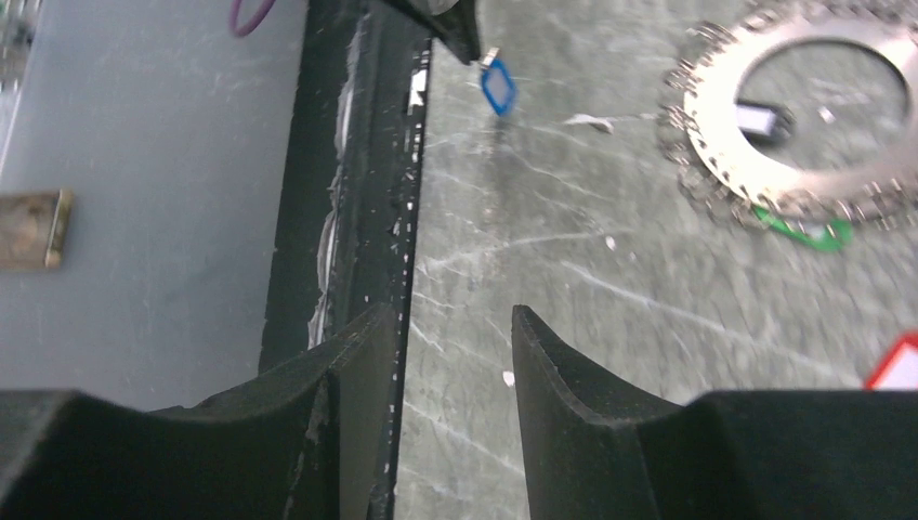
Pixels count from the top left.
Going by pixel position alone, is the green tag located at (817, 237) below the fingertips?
no
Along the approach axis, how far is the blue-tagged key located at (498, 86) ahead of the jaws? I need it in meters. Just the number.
0.193
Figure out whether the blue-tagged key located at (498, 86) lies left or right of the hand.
right
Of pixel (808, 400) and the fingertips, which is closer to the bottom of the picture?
pixel (808, 400)
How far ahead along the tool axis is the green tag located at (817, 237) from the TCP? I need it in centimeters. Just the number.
9.5
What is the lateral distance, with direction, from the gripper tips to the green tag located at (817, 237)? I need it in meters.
0.201 to the right
